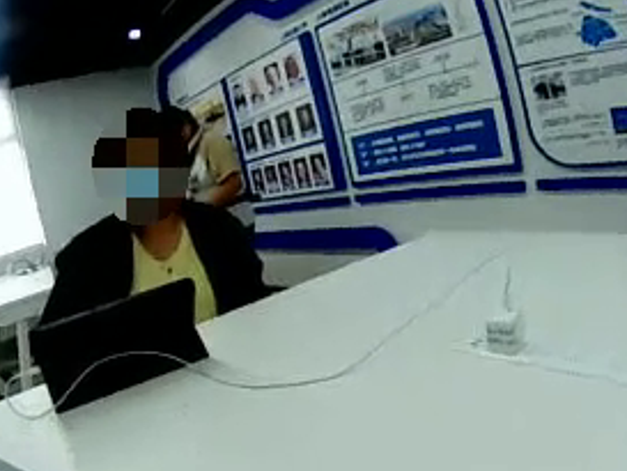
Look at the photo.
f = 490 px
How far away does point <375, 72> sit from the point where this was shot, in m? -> 2.69 meters
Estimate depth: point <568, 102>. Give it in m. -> 1.90 meters
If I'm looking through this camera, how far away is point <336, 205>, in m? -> 3.28 meters
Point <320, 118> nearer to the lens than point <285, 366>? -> no
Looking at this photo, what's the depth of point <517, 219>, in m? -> 2.29 meters
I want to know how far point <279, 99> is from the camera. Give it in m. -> 3.40 meters
